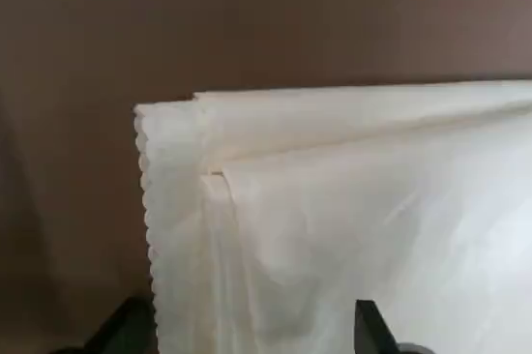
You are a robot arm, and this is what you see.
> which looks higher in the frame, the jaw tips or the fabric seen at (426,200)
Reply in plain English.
In the frame, the fabric seen at (426,200) appears higher than the jaw tips.
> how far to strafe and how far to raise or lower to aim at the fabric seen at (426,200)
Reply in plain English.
Move 8.4 cm to the right and 3.9 cm up to align with the fabric seen at (426,200).
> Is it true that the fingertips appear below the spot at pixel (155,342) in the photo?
No.
